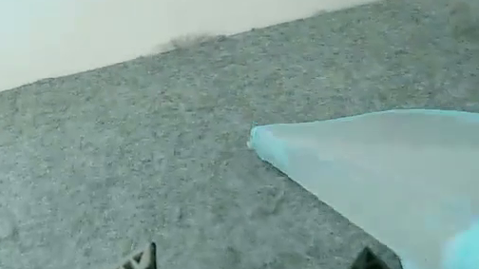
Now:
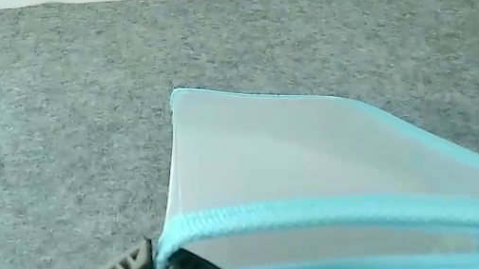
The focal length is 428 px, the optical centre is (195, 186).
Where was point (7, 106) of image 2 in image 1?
[15, 178]
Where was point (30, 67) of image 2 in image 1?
[31, 140]
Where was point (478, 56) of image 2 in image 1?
[427, 67]
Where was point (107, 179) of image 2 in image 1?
[109, 230]
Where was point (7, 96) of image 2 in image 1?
[14, 169]
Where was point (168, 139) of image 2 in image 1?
[160, 186]
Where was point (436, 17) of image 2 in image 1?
[385, 38]
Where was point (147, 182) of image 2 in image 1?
[146, 228]
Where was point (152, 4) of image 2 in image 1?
[131, 66]
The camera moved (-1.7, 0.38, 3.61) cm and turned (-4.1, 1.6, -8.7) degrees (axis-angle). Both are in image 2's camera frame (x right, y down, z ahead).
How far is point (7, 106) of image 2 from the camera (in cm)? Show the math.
In image 1: (15, 178)
Lens distortion: small
With the camera's turn undone = (15, 178) rotated by (4.1, -1.6, 8.7) degrees = (5, 118)
Parallax in y = 118 - 106 = 12 px
Pixels from centre = 118 - 186 = -68 px
Depth = (focal length · move down - pixels from centre · move ahead) / parallax = (428 · 0.38 - (-68) · 3.61) / 12 = (162.64 - (-245.48)) / 12 = 408.12 / 12 = 34.0 cm
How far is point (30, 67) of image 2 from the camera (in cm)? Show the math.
In image 1: (31, 140)
Lens distortion: small
With the camera's turn undone = (31, 140) rotated by (4.1, -1.6, 8.7) degrees = (26, 82)
Parallax in y = 82 - 67 = 15 px
Pixels from centre = 82 - 186 = -104 px
Depth = (focal length · move down - pixels from centre · move ahead) / parallax = (428 · 0.38 - (-104) · 3.61) / 15 = (162.64 - (-375.44)) / 15 = 538.08 / 15 = 35.9 cm
